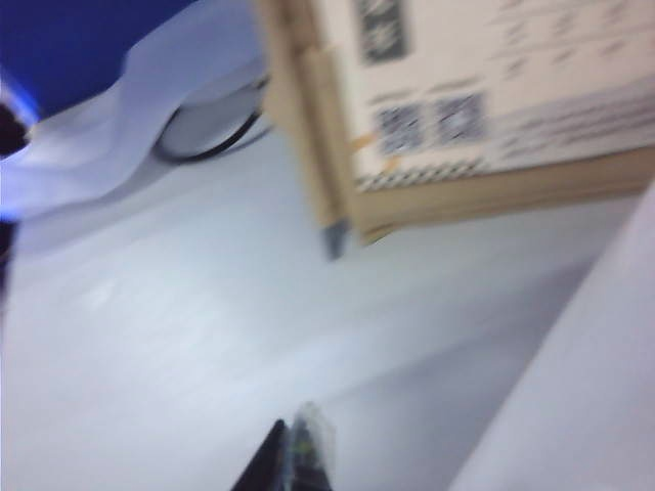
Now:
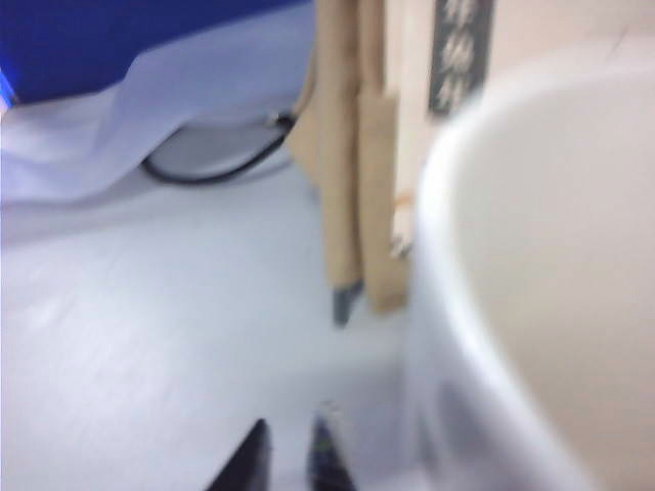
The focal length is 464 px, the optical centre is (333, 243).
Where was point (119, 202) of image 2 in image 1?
[141, 189]
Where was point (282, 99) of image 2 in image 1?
[254, 65]
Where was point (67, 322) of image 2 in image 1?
[119, 298]
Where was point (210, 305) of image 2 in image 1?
[229, 263]
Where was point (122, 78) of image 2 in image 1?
[122, 73]
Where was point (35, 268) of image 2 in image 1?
[86, 259]
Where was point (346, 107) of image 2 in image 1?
[293, 70]
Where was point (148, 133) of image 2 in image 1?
[149, 123]
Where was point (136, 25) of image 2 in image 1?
[120, 20]
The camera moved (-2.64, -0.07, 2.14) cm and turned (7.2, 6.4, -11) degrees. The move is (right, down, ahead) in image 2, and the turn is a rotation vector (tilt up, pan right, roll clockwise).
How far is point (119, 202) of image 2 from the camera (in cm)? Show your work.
Same point in image 1: (141, 189)
Lens distortion: small
With the camera's turn undone = (141, 189) rotated by (-7.2, -6.4, 11) degrees = (89, 204)
Shift in x = 89 - 119 = -30 px
Pixels from centre = 89 - 333 = -244 px
Depth = (focal length * move right - pixels from centre * move ahead) / shift = (464 * (-2.64) - (-244) * 2.14) / (-30) = (-1224.96 - (-522.16)) / (-30) = -702.8 / (-30) = 23.4 cm
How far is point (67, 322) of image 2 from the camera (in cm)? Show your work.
Same point in image 1: (119, 298)
Lens distortion: small
With the camera's turn undone = (119, 298) rotated by (-7.2, -6.4, 11) degrees = (35, 312)
Shift in x = 35 - 67 = -32 px
Pixels from centre = 35 - 333 = -298 px
Depth = (focal length * move right - pixels from centre * move ahead) / shift = (464 * (-2.64) - (-298) * 2.14) / (-32) = (-1224.96 - (-637.72)) / (-32) = -587.24 / (-32) = 18.4 cm
